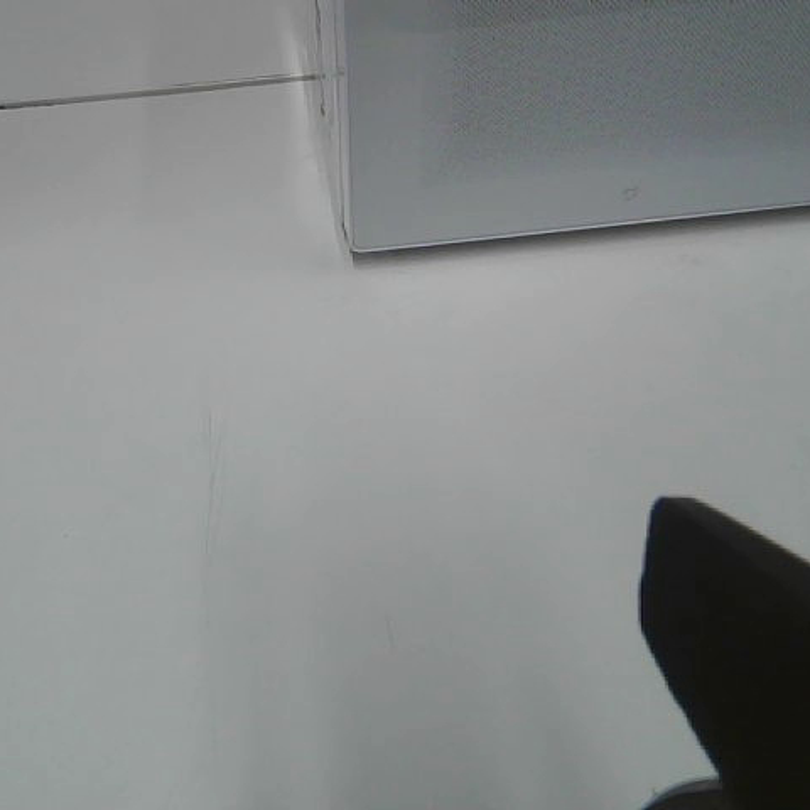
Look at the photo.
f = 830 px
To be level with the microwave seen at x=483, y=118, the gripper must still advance 357 millimetres.
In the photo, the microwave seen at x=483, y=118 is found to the right of the gripper.
